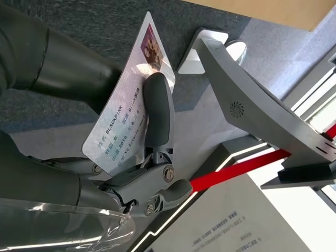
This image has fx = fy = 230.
1. In this image, is the surface at <191, 207> over 6.9m away from the camera?
No
2. Need depth of the surface at <75, 120> from the camera. Use metres. Answer in a sentence.
The camera is 1.38m from the surface at <75, 120>.
3. If I'm looking through this camera, how far away is the surface at <325, 62> in metres? Tell me briefly.
3.01m or so.
4. Is the surface at <14, 98> more than 0.5m from where the picture was taken?
Yes
5. Tell me the distance between the camera and the surface at <245, 143>. Use metres. Tell me briefly.
3.59m from the camera.
6. At what distance from the camera does the surface at <312, 242> appear in metres? Answer in a sentence.
The camera is 2.65m from the surface at <312, 242>.
